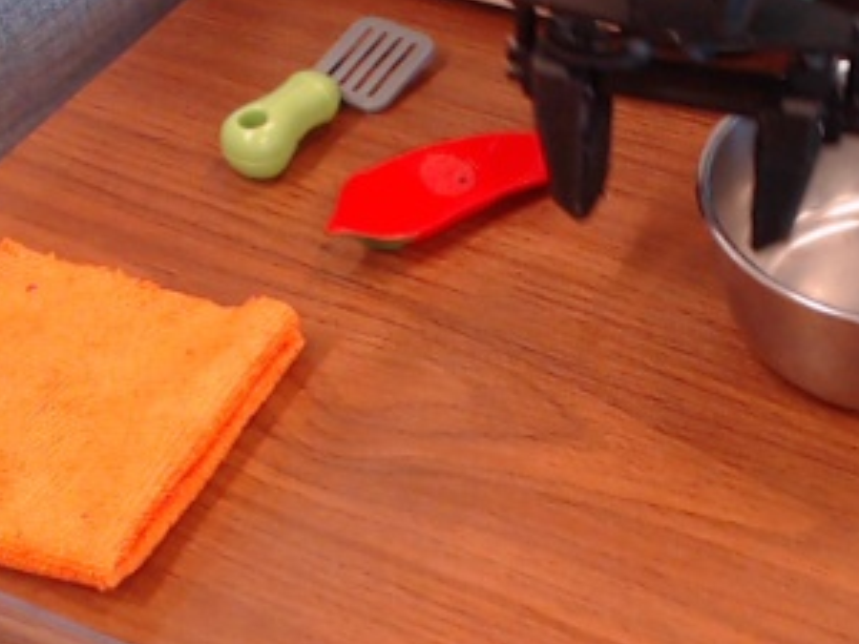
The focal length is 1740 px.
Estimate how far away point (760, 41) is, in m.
0.449
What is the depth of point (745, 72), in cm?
46.9
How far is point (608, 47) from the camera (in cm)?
47.9
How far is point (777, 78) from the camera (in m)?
0.467
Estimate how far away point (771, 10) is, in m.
0.458
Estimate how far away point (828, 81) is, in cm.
45.6
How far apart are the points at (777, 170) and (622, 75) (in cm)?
5.0
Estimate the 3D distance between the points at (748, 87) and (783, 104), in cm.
1.3
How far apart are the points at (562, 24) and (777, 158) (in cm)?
6.9
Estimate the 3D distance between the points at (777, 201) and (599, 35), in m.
0.068
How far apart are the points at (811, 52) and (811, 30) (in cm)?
1.3
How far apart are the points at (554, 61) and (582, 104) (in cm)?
1.5
